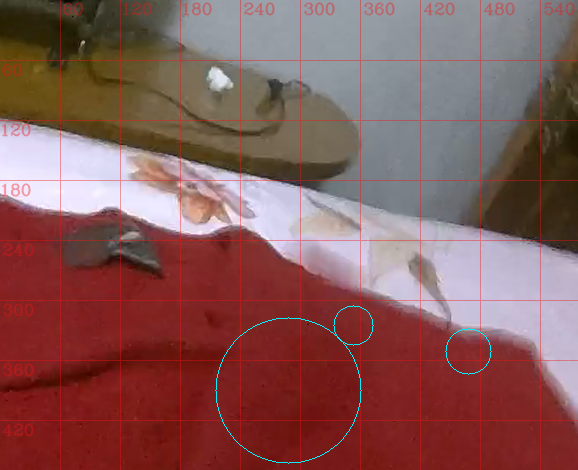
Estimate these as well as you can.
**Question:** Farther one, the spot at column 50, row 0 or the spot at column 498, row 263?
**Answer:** The spot at column 50, row 0

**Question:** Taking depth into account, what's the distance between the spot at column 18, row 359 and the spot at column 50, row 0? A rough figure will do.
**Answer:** 57 cm

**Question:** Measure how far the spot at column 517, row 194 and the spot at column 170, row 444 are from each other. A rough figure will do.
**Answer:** 122 cm

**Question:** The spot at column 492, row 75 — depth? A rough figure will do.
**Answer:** 122 cm

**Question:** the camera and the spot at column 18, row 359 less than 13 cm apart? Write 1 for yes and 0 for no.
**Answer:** 0

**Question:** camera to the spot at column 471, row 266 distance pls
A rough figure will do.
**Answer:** 39 cm

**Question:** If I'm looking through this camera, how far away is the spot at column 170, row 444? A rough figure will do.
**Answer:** 17 cm

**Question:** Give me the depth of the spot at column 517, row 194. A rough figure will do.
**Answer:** 127 cm

